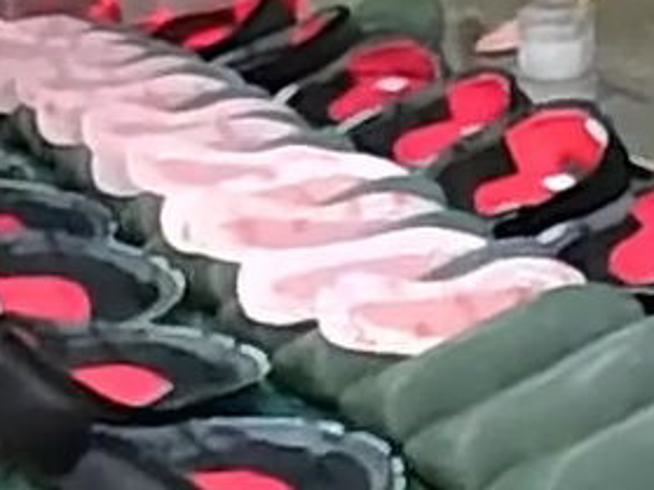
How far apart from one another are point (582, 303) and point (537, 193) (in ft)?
1.277

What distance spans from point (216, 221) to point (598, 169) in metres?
0.381

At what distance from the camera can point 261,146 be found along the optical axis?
176.3 cm

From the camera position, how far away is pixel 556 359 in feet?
4.041

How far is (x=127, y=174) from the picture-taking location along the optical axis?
5.614 feet

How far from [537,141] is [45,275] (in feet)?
1.724

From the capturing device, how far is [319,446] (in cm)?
121.7

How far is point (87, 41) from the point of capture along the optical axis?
2215 millimetres

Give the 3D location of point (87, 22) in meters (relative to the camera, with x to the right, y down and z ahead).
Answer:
(-0.314, -0.293, 2.284)

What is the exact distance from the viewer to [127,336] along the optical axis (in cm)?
139.6

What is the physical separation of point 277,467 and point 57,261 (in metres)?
0.405

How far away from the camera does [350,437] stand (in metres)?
1.215

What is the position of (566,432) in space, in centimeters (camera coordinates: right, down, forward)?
(15.9, 12.5, 115.0)

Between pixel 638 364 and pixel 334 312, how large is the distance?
0.247 m

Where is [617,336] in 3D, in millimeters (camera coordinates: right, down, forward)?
(209, 66, 1240)

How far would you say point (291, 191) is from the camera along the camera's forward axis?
1.585m

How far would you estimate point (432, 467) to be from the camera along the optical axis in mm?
1174
